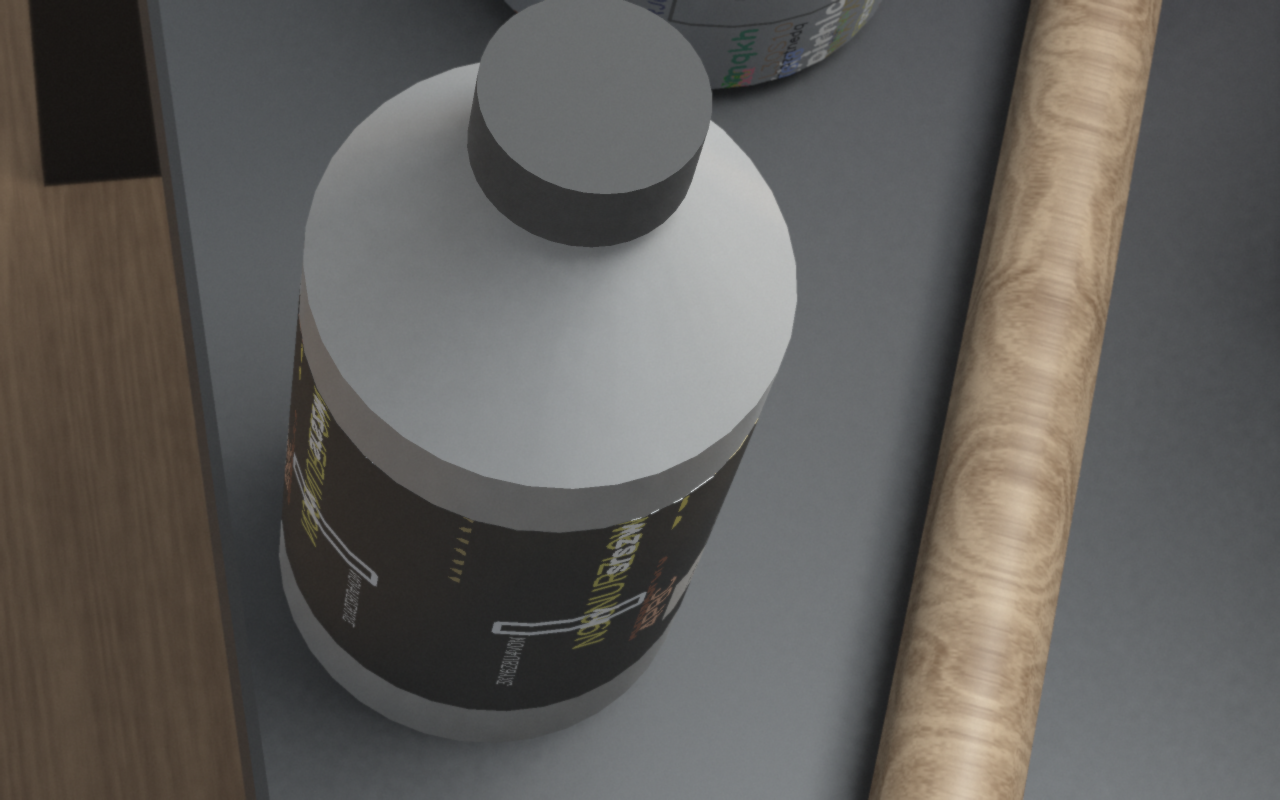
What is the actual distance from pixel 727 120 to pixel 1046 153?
62 mm

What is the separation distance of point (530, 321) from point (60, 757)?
0.908 m

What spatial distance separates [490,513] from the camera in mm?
374

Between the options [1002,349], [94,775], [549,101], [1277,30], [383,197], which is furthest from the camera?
[94,775]

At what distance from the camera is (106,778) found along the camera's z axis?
121.1 cm

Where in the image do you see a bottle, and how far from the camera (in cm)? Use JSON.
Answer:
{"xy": [525, 373], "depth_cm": 35.8}

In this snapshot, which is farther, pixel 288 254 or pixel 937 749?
pixel 288 254

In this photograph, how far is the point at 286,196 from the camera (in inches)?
19.43

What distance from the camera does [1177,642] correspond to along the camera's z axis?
1.573 feet

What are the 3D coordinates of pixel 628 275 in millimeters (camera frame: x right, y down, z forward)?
(-2, -16, 354)

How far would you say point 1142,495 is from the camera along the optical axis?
0.492 m

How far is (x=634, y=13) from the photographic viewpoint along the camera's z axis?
13.75 inches

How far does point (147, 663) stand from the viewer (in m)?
1.239

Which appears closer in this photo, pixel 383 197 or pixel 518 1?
pixel 383 197

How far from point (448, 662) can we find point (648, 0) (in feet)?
0.440

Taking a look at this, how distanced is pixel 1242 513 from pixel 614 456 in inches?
6.76

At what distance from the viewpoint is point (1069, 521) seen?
46.5cm

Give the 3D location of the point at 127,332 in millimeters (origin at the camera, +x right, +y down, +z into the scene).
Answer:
(-248, -33, 1315)
